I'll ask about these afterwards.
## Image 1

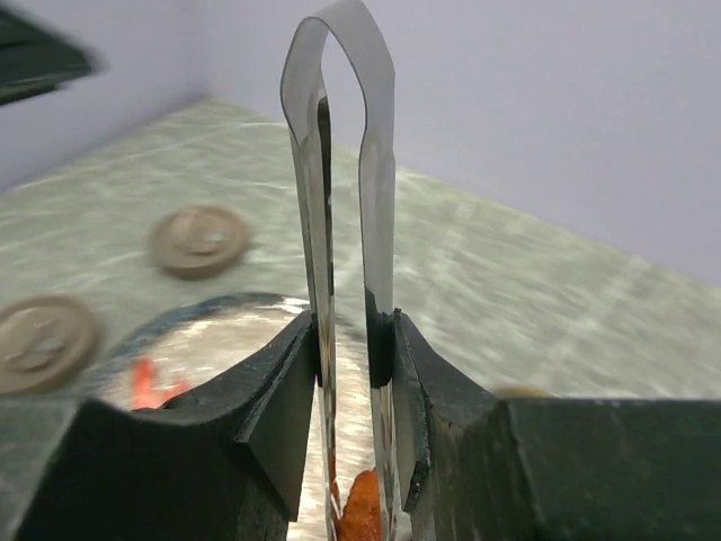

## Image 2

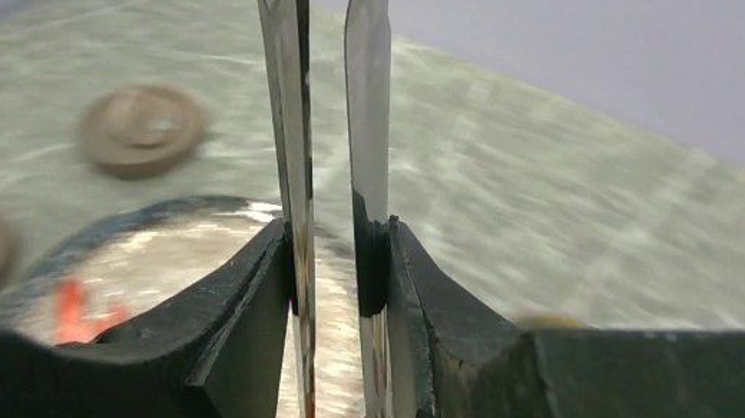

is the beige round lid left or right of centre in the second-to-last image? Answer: left
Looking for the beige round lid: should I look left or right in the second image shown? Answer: left
